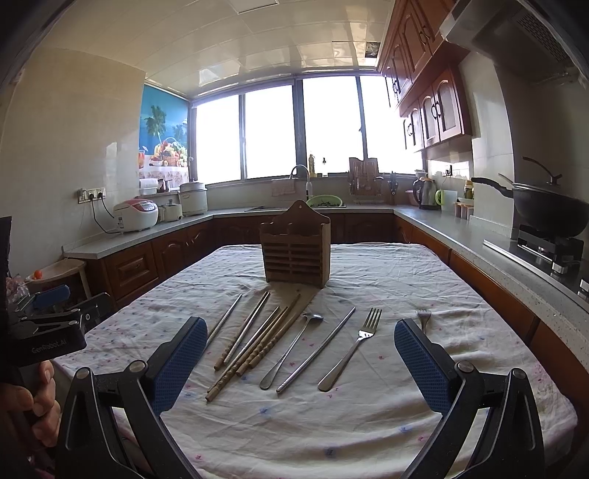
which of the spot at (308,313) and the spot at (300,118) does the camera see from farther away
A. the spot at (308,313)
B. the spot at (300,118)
B

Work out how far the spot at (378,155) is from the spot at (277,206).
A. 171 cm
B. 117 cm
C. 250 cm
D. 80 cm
B

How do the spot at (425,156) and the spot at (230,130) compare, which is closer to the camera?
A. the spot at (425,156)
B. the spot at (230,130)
A

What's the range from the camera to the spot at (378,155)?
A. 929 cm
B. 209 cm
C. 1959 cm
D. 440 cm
B

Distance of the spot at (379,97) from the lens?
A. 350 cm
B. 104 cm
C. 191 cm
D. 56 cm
C

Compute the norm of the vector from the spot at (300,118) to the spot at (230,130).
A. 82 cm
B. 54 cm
A

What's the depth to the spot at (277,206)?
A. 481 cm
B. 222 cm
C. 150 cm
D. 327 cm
B

